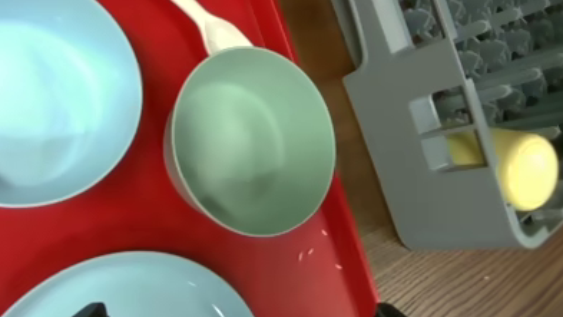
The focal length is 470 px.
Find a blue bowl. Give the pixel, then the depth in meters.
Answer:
(0, 83), 0.246 meters

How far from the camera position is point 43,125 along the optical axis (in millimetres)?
257

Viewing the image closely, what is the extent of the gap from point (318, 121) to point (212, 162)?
7.9 cm

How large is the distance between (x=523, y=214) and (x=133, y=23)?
1.088 feet

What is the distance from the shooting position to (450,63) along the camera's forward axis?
33.0cm

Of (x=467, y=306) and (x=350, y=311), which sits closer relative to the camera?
(x=350, y=311)

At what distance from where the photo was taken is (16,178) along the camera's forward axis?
24.3 cm

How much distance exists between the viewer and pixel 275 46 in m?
0.35

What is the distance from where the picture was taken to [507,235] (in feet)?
1.12

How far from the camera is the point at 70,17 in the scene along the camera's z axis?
0.817 ft

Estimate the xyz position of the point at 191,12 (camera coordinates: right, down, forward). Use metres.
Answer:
(-0.062, -0.100, 0.313)

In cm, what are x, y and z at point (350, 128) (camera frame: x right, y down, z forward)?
(5.7, -2.5, 40.1)

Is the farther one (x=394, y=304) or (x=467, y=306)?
(x=467, y=306)

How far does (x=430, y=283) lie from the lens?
43.2cm

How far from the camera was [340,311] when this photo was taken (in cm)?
36.8

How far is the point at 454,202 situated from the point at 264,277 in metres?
0.15

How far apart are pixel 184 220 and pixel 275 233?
0.203ft

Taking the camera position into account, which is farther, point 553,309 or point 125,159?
point 553,309

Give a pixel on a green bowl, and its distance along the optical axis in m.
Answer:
(251,138), 0.338 m
